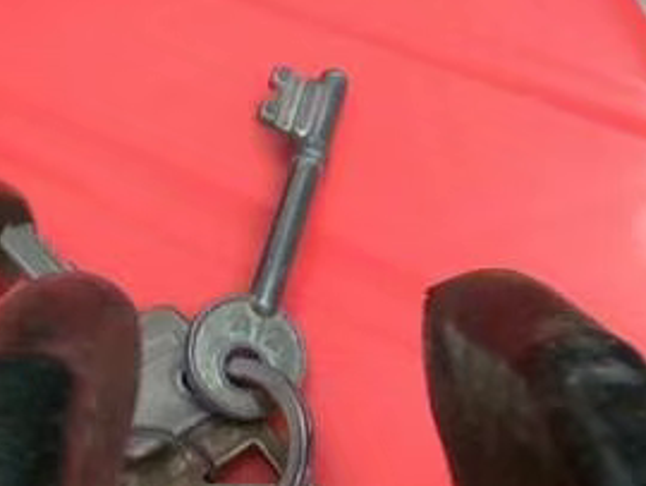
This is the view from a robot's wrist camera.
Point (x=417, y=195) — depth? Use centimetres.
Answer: Roughly 15.5 cm.
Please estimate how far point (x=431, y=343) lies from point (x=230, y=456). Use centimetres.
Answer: They're about 4.2 cm apart.
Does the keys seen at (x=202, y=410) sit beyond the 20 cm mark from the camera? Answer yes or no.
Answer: No
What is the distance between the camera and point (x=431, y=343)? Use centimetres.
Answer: 11.2 cm.
